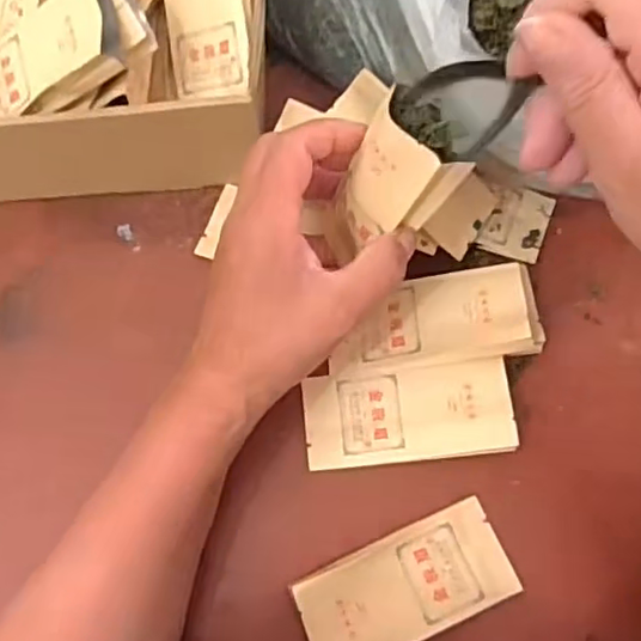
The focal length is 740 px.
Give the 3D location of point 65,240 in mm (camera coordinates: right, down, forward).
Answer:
(-155, -48, 446)

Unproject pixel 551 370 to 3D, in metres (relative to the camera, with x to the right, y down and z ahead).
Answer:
(0.129, 0.028, 0.421)

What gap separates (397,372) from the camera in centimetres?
40.9

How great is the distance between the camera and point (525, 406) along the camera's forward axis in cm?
41.7

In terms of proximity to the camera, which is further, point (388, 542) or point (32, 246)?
point (32, 246)

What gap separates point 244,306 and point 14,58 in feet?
0.652

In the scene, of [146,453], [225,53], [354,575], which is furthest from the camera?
[225,53]

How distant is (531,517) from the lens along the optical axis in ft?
1.297

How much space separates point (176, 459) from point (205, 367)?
4.3 centimetres

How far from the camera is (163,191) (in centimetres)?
45.7

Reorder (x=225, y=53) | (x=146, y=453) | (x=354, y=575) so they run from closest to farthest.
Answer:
(x=146, y=453), (x=354, y=575), (x=225, y=53)

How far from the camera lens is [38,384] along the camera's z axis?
42.6 centimetres

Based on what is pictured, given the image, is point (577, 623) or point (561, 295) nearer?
point (577, 623)

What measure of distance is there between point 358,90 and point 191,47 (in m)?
0.099

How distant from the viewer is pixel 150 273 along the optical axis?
1.448 ft

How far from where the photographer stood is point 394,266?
346 mm

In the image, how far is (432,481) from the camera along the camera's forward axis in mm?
412

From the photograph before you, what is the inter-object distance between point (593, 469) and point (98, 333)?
0.285 meters

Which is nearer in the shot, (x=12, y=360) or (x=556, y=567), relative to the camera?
(x=556, y=567)

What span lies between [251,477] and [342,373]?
0.076 meters

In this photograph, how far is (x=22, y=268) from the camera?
0.445m

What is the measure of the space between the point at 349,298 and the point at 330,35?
0.189 m

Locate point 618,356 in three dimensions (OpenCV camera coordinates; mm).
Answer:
(168, 21, 426)
